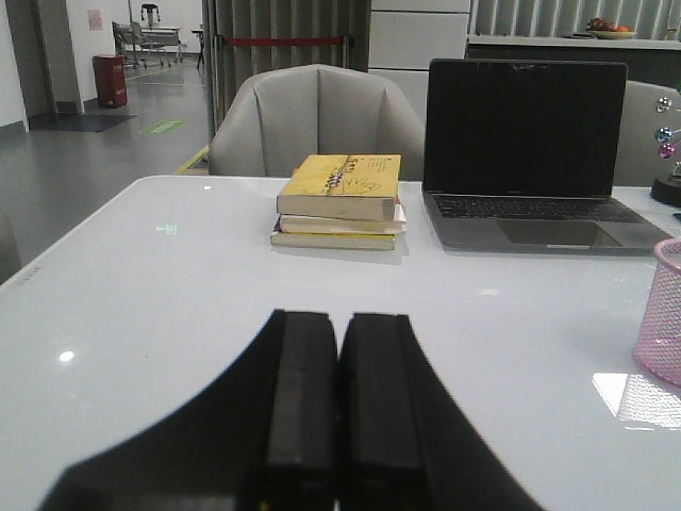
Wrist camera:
distance camera pixel x=18, y=388
Use a full sentence.
Along the camera's viewing axis, pixel x=18, y=388 is 0.390 metres out.
If you measured straight from pixel x=123, y=395 to pixel x=657, y=450 with a ruler, what would you get? Use a full sentence.
A string stretched from pixel x=123, y=395 to pixel x=657, y=450 would measure 0.372 metres.
What's the depth of pixel x=568, y=481 in this frame? Use a full sentence.
The distance from the camera to pixel x=568, y=481 is 0.324 metres.
What is the depth value of pixel x=657, y=450? Use a full sentence.
The depth at pixel x=657, y=450 is 0.349 metres.
i need the depth for pixel x=504, y=151
Use a full sentence.
Along the camera's viewing axis, pixel x=504, y=151 is 0.823 metres out.
